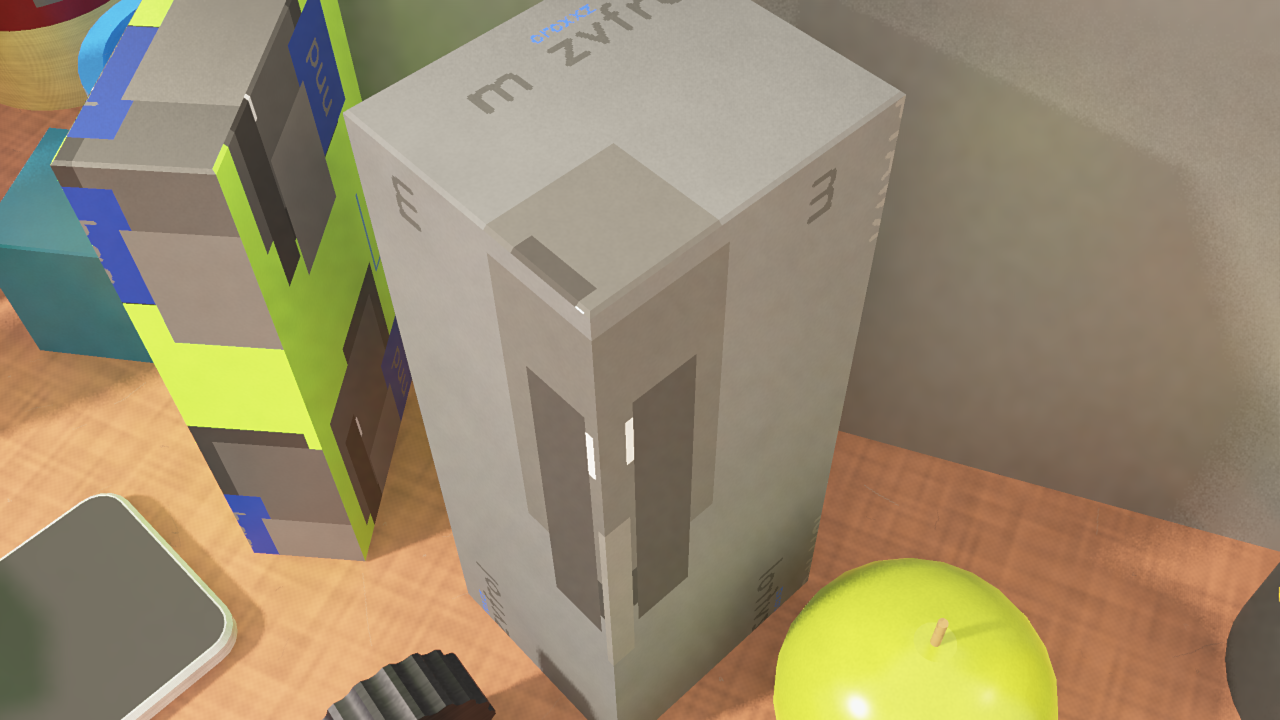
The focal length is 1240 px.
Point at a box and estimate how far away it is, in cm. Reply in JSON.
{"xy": [630, 318], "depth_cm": 20.4}
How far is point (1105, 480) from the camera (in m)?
0.384
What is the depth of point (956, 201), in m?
0.319
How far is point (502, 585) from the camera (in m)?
0.337
